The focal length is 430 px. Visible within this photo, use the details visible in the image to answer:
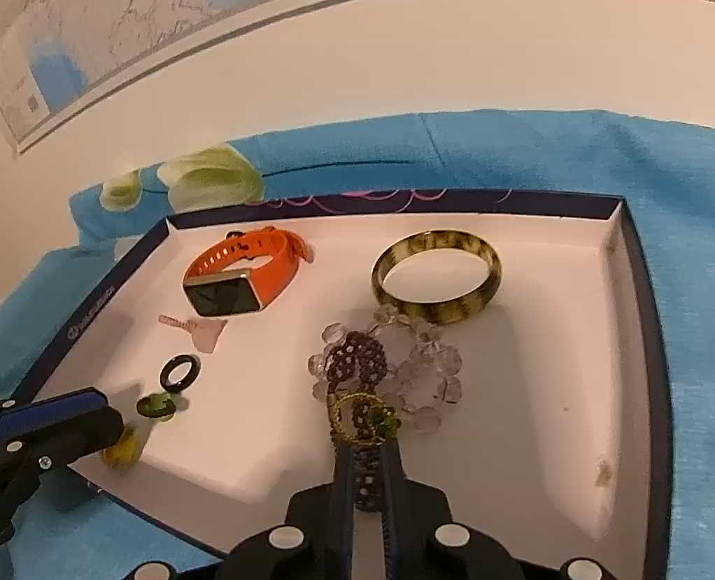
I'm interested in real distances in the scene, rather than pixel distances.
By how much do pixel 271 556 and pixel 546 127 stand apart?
0.865 ft

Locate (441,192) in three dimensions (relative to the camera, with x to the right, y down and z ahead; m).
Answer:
(0.042, -0.050, 0.212)

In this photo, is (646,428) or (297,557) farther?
(646,428)

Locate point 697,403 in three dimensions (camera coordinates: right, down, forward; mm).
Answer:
(125, 37, 117)

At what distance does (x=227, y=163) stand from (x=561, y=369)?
0.305 metres

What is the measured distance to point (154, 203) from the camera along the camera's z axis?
398 millimetres

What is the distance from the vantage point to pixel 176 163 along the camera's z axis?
0.373 metres

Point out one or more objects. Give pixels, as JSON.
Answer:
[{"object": "purple beaded bracelet", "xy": [354, 358]}, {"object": "clear crystal bead bracelet", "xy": [428, 372]}]

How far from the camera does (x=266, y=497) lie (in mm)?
138

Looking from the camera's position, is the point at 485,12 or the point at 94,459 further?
the point at 485,12

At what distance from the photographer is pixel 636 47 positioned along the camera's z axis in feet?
0.622

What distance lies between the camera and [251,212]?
265mm

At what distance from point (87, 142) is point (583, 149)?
497 millimetres

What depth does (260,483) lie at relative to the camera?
143 mm

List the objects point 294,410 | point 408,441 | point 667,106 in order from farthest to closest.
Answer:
point 667,106, point 294,410, point 408,441

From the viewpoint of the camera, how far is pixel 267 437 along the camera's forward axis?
15.8cm

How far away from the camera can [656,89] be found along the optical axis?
200 mm

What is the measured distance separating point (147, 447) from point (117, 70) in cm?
36.1
